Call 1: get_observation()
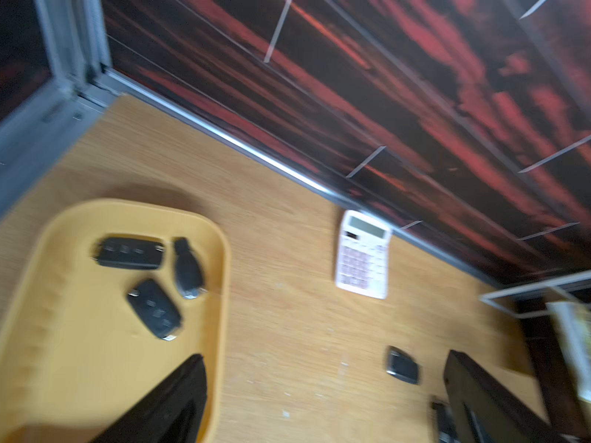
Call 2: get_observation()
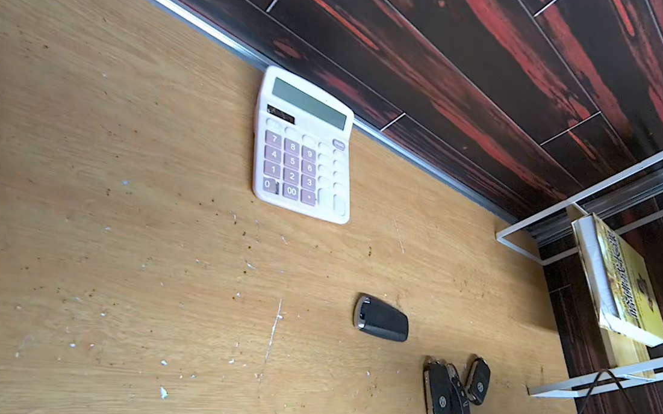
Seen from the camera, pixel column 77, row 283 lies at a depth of 0.34 m.
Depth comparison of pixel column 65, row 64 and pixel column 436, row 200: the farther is pixel column 436, row 200.
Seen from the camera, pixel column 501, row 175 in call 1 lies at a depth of 0.42 m.
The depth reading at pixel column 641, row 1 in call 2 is 0.46 m.
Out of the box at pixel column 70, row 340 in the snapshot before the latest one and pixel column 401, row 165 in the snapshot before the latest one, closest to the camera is the box at pixel column 70, row 340 in the snapshot before the latest one.
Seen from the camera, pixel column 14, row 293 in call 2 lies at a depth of 0.32 m.
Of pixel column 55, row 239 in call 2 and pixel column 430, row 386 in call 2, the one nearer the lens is pixel column 55, row 239 in call 2.
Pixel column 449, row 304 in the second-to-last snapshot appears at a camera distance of 0.59 m.
